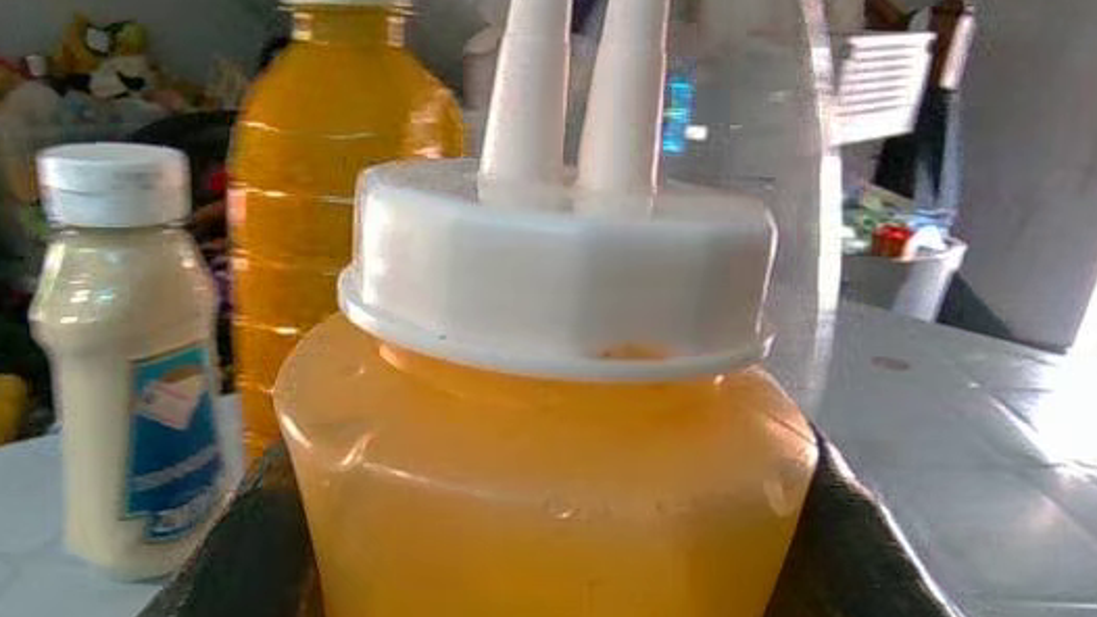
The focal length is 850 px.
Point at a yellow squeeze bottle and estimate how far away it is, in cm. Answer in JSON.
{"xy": [553, 459], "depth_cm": 5.9}
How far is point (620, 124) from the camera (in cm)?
6.1
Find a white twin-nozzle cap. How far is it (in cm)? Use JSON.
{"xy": [512, 261], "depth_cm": 5.7}
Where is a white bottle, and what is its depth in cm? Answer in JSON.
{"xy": [126, 297], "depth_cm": 23.8}
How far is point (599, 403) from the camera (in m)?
0.062
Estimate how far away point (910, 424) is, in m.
0.445
